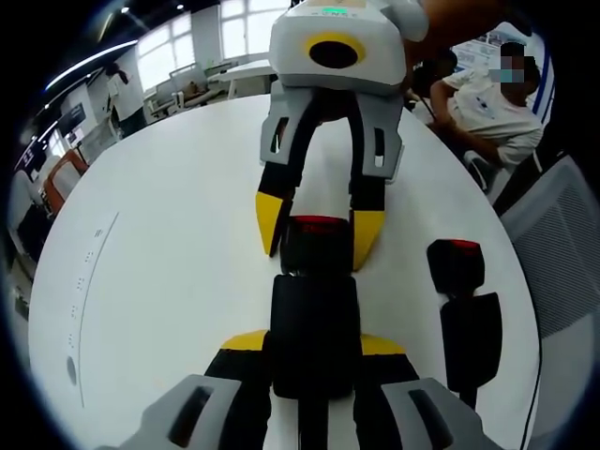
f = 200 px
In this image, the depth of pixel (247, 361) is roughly 8 centimeters.
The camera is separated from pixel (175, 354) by 10 centimeters.
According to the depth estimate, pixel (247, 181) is 21 centimeters from the camera.
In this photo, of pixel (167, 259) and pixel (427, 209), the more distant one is pixel (427, 209).
